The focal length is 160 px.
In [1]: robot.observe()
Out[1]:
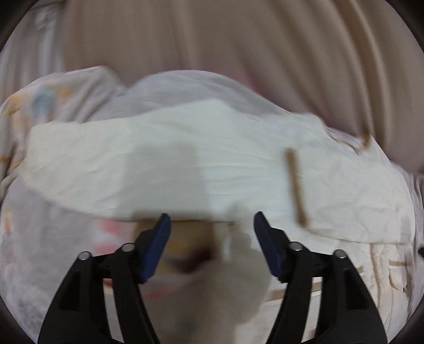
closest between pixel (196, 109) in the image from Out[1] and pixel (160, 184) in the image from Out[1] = pixel (160, 184) in the image from Out[1]
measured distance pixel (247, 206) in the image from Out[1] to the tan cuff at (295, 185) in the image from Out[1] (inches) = 2.8
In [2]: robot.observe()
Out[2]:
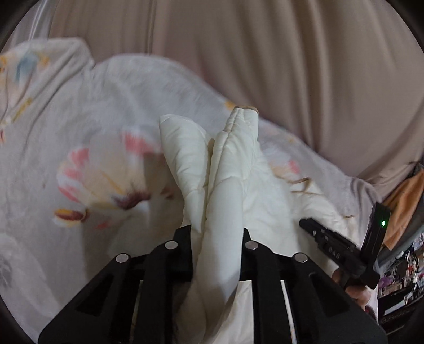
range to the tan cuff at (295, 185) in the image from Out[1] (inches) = 7.4
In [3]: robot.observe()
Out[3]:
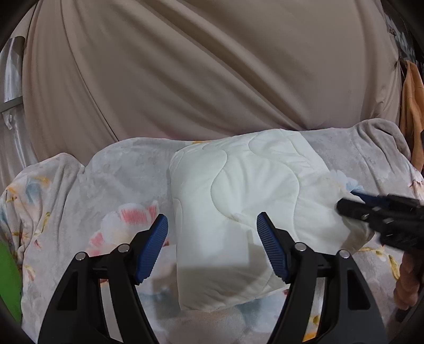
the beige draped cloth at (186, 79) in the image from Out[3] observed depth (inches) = 14.4
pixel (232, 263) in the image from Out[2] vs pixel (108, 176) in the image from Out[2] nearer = pixel (232, 263) in the image from Out[2]
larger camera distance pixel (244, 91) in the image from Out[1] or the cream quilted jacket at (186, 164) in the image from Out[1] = pixel (244, 91) in the image from Out[1]
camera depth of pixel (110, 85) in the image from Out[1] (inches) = 13.1
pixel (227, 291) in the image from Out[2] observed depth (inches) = 2.5
